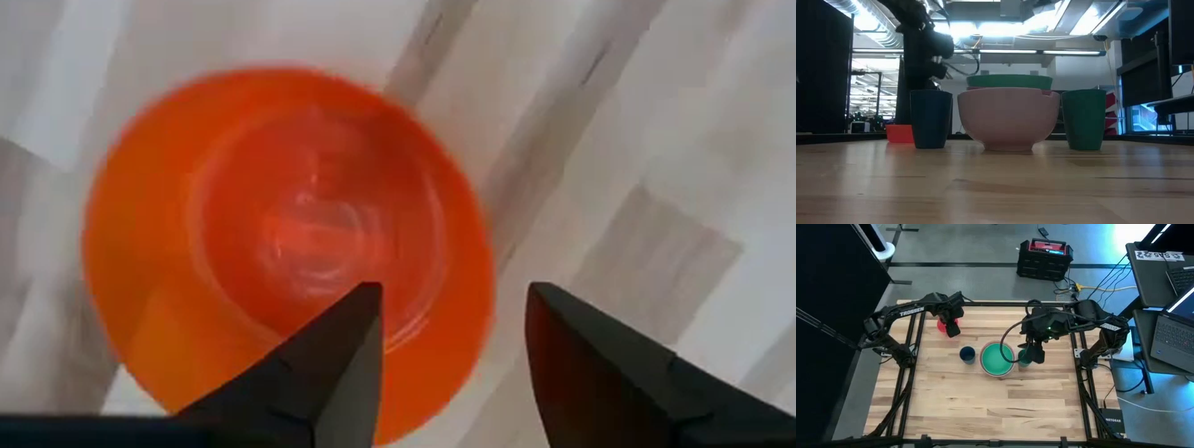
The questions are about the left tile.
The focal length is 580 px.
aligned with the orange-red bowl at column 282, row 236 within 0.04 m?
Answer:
no
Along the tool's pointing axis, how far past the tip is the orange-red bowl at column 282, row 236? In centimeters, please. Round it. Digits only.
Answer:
9
